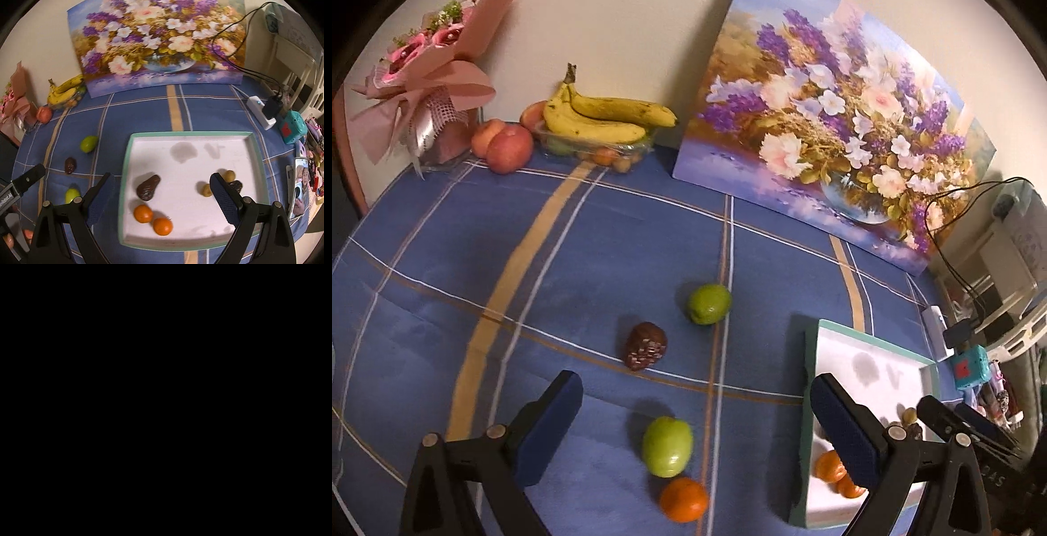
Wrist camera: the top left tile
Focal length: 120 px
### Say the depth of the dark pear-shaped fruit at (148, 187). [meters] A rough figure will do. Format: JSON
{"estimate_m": 0.21}

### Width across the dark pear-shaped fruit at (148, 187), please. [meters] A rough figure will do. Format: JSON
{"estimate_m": 0.03}

